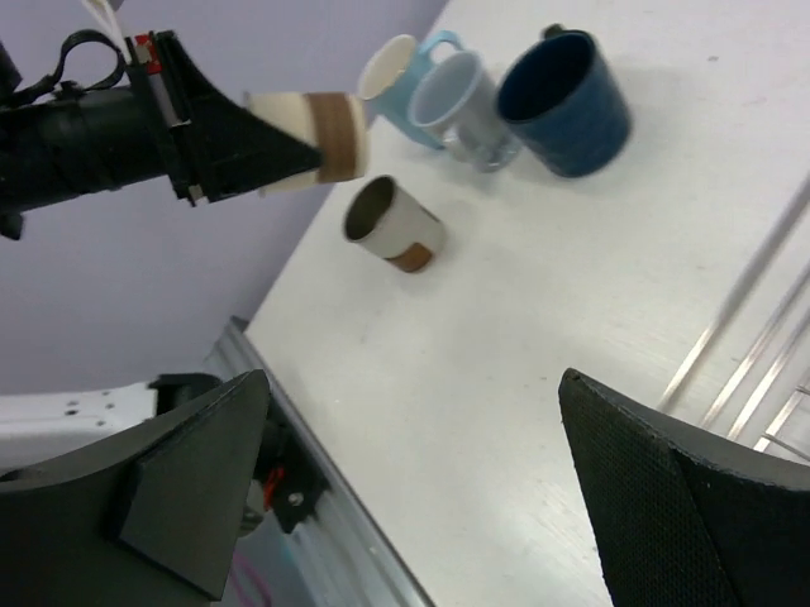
Using a camera-centered coordinate system with x right, y up, z backward, where is the tan cup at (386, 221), in centimetres?
[-2.7, 8.5, -47.1]
